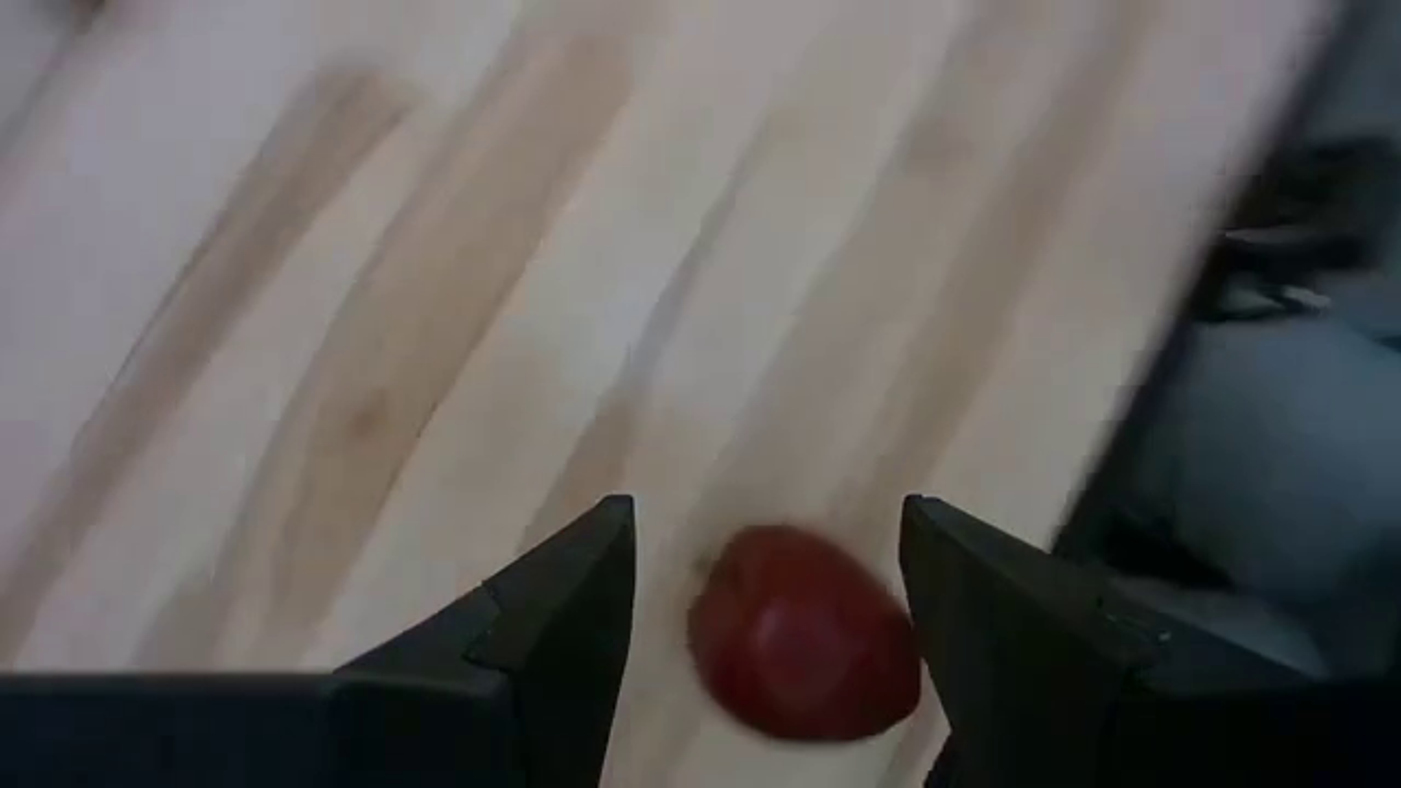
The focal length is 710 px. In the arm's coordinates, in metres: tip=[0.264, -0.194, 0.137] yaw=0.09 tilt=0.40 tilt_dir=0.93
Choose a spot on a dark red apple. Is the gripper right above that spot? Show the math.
Dark red apple: at (804, 653)
Going straight down, the gripper lands at: (626, 435)
Error right in the image ~ 0.041 m
Error up in the image ~ -0.059 m
Image right, in the arm's axes = (cos(yaw), sin(yaw)) = (cos(0.09), sin(0.09)) = (0.996, 0.090)
Image up, in the arm's axes = (-sin(yaw), cos(yaw)) = (-0.090, 0.996)
Move = error right * image right + error up * image up = 0.041 * (0.996, 0.090) + (-0.059) * (-0.090, 0.996) = (0.046, -0.055) m
New position = tip + move = (0.264, -0.194) + (0.046, -0.055) = (0.310, -0.249) m
Distance to move = sqrt(0.046**2 + (-0.055)**2) = 0.072 m
Lined up (within 0.02 m)? 0.072 >= 0.02, so no
